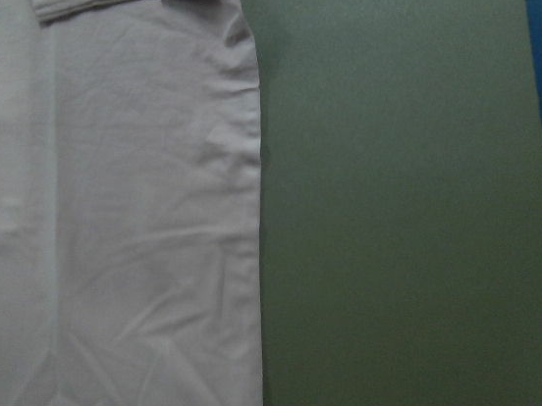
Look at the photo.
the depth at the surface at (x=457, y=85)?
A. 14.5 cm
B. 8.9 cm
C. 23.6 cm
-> C
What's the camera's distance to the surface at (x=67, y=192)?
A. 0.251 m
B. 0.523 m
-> A
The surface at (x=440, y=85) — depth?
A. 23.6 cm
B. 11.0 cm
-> A
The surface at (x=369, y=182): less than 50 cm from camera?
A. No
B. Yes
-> B
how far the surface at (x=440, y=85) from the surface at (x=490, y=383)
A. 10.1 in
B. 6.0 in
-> B
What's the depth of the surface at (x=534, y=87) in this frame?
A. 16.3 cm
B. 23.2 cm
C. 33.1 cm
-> B
